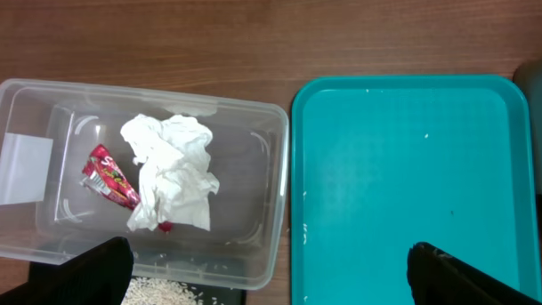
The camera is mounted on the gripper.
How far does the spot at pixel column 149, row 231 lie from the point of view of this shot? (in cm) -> 38.5 cm
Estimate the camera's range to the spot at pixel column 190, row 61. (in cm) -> 41.1 cm
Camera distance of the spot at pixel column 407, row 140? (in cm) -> 38.4 cm
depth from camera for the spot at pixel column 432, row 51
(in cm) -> 39.7 cm
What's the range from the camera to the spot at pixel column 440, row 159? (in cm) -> 38.0 cm
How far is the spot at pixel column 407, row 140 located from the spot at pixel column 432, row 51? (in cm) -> 13.2 cm
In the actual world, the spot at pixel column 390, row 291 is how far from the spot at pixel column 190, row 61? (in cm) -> 41.0 cm
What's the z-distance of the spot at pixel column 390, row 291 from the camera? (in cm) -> 36.8 cm
